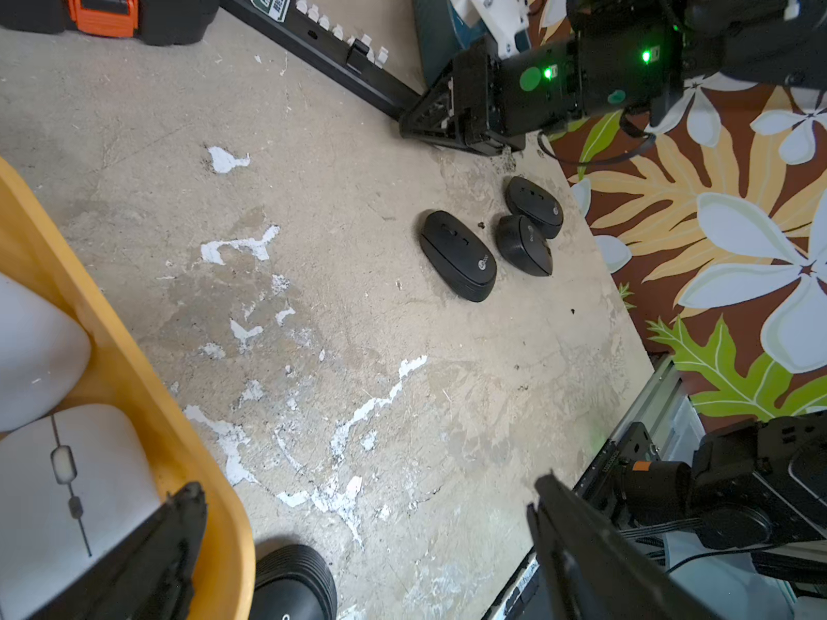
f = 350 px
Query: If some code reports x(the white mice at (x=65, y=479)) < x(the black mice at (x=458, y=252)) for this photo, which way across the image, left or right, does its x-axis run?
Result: Right
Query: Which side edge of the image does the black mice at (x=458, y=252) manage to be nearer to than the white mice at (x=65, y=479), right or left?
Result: Right
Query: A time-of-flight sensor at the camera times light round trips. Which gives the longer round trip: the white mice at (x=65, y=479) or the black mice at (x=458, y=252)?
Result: The black mice
